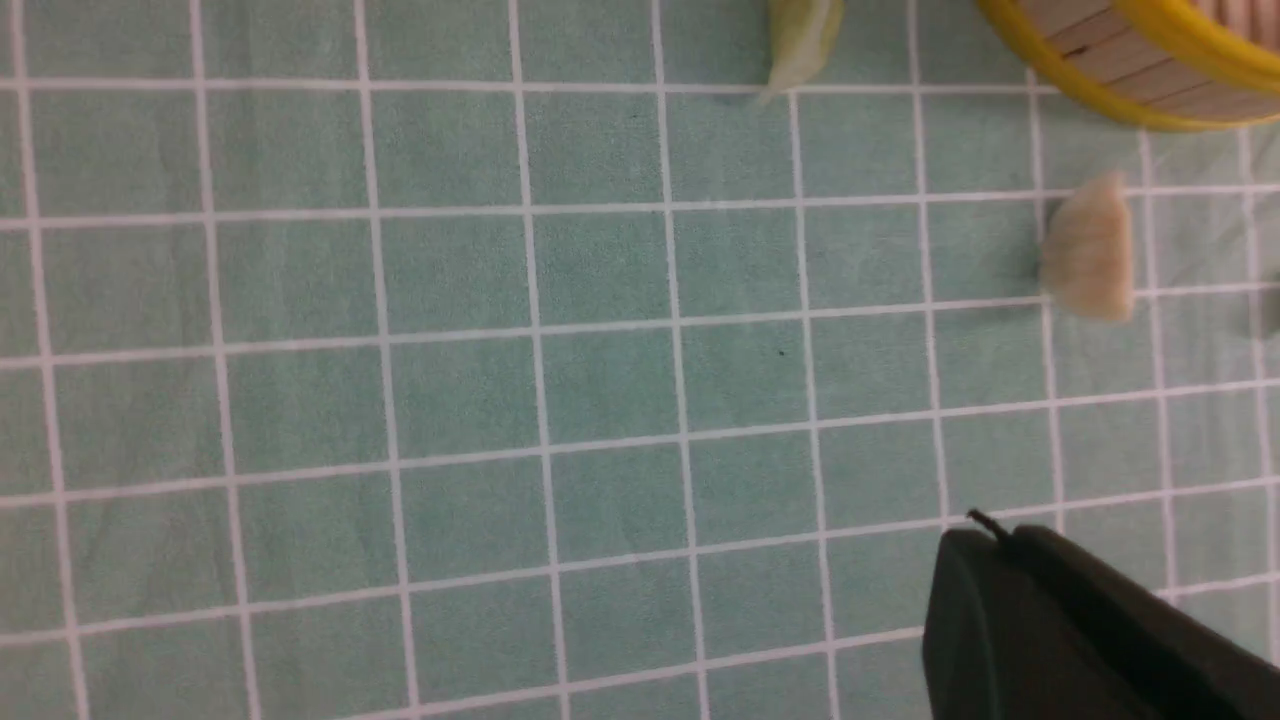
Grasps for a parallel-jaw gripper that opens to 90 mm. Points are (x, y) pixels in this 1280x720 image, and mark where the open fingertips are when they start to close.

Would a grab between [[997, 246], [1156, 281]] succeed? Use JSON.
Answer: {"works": true}

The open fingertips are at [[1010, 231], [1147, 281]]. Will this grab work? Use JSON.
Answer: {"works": true}

